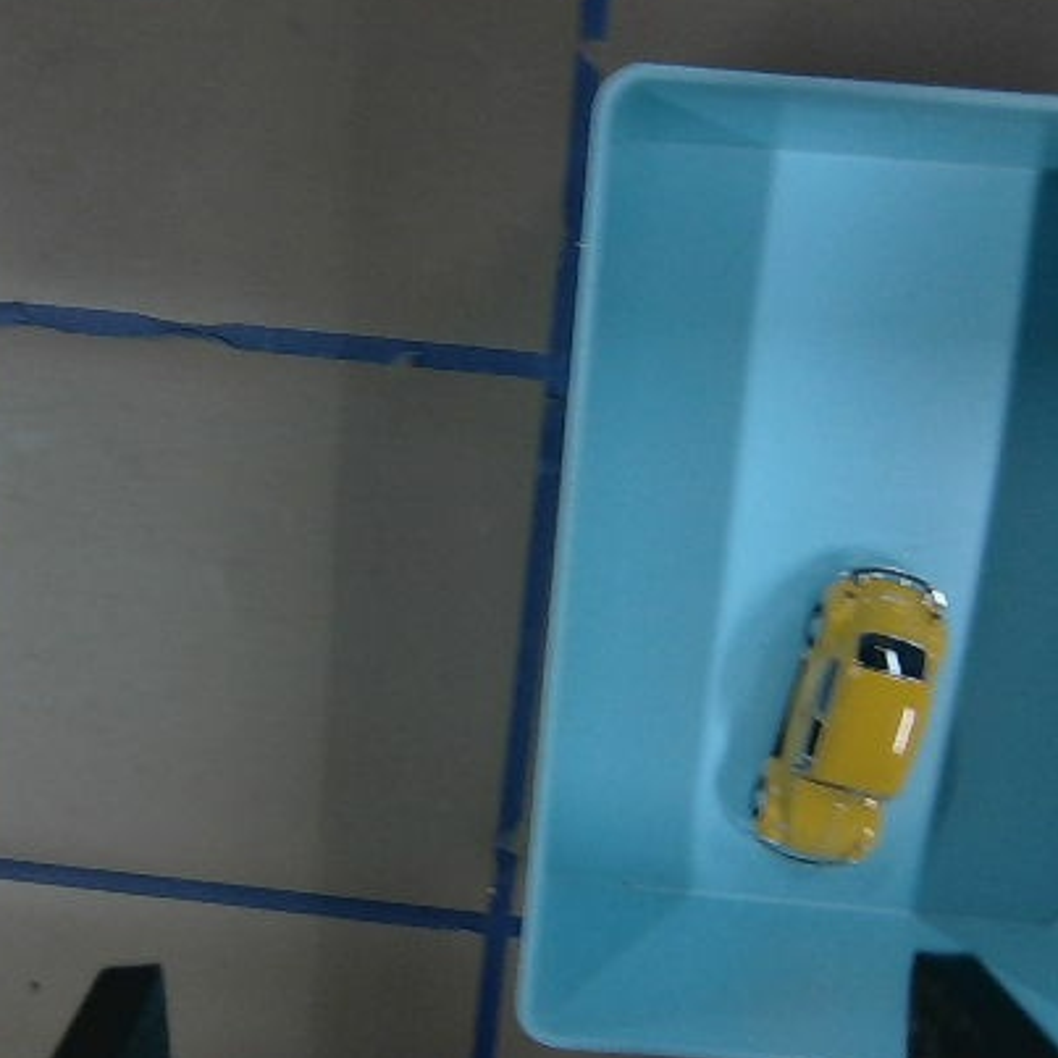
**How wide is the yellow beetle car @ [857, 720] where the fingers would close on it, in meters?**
0.050 m

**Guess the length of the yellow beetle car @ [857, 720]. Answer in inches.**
4.7 in

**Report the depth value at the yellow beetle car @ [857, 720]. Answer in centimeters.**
45.0 cm

